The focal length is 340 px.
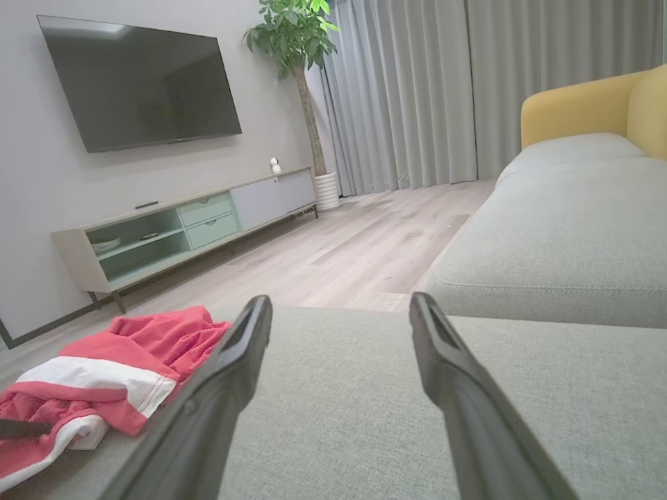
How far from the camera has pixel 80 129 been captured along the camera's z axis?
196.3 cm

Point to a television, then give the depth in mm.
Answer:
(142,80), 2265 mm

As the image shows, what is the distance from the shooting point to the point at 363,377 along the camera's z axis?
0.33 m

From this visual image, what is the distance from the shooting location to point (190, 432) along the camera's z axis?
6.2 cm

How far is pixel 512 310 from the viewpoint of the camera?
53.9cm

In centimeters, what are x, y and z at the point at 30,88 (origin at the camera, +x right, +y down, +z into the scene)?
(-160.7, -85.8, 182.5)

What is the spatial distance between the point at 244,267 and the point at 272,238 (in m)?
0.72

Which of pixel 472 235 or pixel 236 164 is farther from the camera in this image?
pixel 236 164

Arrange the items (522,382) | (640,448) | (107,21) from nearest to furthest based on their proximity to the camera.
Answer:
(640,448) < (522,382) < (107,21)

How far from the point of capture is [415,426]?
0.25 meters

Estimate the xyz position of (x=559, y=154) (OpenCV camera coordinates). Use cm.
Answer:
(110.1, -46.5, 167.8)

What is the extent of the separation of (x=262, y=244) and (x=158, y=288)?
0.87m

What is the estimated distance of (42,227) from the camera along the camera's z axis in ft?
6.08

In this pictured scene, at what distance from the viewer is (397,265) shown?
169.1 cm

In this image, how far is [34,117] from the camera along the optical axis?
184.2 centimetres

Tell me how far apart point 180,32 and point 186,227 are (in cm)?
143.2

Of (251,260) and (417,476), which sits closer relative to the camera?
(417,476)

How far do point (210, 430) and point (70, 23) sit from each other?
2677 mm
